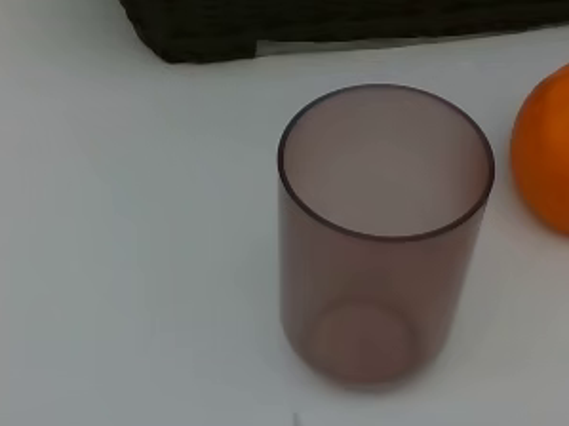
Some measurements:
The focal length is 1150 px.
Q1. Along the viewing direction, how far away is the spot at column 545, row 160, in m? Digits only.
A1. 0.476

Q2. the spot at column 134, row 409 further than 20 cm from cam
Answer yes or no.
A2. Yes.

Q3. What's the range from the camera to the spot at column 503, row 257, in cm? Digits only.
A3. 48.6

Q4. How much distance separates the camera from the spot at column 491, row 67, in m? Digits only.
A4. 0.566

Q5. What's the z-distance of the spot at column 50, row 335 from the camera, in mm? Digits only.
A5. 449

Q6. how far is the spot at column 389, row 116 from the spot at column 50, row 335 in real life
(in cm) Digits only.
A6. 15.8

